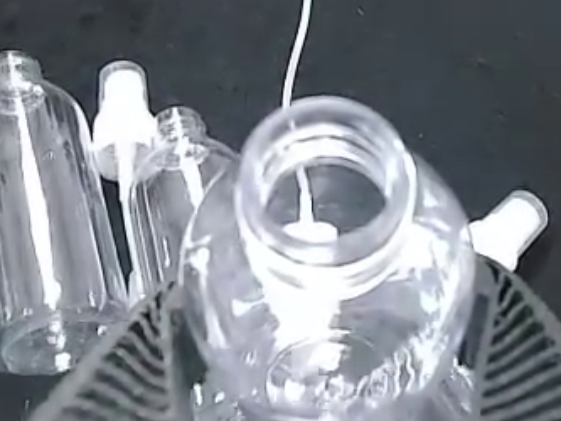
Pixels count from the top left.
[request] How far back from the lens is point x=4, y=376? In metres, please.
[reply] 0.241
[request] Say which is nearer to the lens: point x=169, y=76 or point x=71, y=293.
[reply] point x=71, y=293
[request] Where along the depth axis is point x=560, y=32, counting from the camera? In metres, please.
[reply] 0.311
